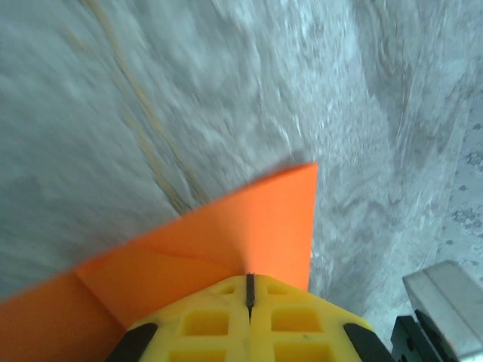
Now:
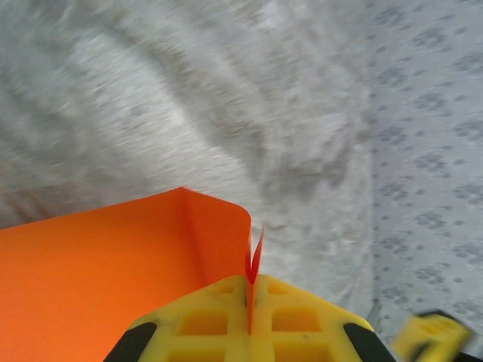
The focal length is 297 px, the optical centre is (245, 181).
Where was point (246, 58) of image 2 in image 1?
out of view
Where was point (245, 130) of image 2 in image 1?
[400, 73]
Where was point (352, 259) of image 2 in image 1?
[430, 233]
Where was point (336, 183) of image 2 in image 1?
[440, 149]
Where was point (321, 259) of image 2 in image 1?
[413, 236]
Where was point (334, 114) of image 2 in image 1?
[460, 59]
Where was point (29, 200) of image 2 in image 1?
[187, 175]
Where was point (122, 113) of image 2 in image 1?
[303, 28]
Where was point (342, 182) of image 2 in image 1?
[445, 146]
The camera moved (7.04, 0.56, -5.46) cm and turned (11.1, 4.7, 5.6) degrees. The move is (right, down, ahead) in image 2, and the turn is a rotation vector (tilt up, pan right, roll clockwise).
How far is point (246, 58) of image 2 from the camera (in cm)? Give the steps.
In image 1: out of view, so can't triangulate
Estimated depth ~ 24.1 cm
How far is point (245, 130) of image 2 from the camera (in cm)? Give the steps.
In image 1: (400, 73)
Lens distortion: small
Corrected for the turn = (400, 73) rotated by (-11.1, -4.7, -5.6) degrees = (356, 125)
Disparity in x = 356 - 245 = 111 px
Pixels from centre = 356 - 245 = 111 px
Depth = (focal length * move right - pixels from centre * move ahead) / disparity = (297 * 7.04 - 111 * (-5.46)) / 111 = (2090.88 - (-606.06)) / 111 = 2696.94 / 111 = 24.3 cm
